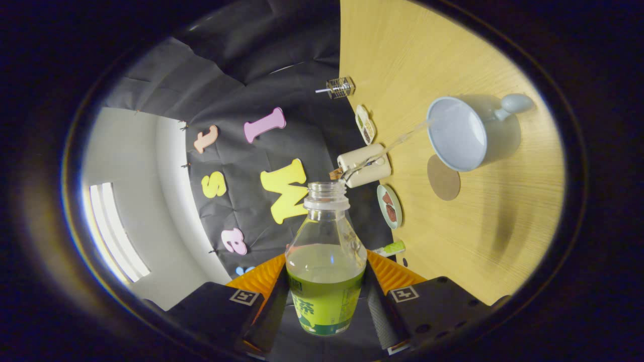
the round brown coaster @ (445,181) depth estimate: 29.2 centimeters.
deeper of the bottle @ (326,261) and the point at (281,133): The point at (281,133).
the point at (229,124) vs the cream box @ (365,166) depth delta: 37.7 centimeters.
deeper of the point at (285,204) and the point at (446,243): The point at (285,204).
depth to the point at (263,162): 90.6 centimeters.
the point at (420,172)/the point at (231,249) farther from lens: The point at (231,249).
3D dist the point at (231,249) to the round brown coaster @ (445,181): 134.9 centimeters.
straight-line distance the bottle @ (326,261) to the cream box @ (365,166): 47.9 centimeters.
